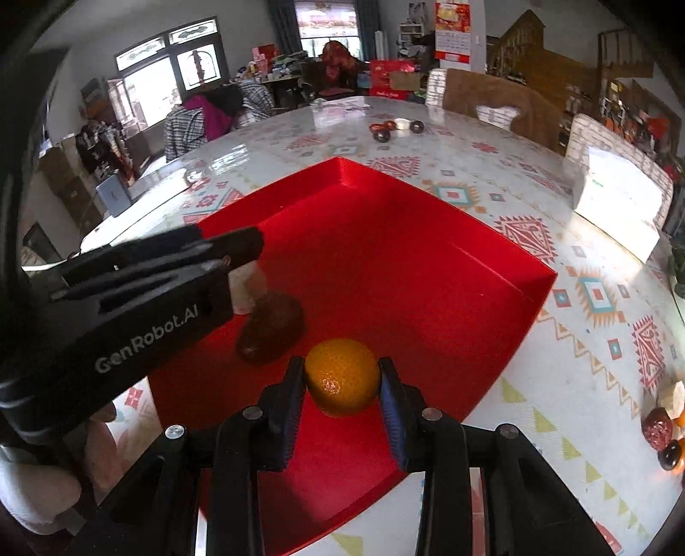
The orange tangerine @ (x=343, y=375) measures 3 cm across.
In the comparison between the orange tangerine @ (x=343, y=375) and the tray @ (x=384, y=265), the closer to the camera is the orange tangerine.
